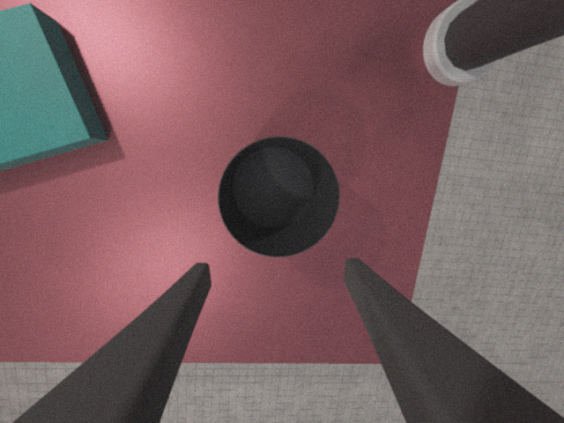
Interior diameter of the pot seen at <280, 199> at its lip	0.11 metres
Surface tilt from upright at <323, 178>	4 degrees
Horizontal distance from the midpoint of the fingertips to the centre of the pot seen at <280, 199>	0.02 metres
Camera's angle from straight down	13 degrees
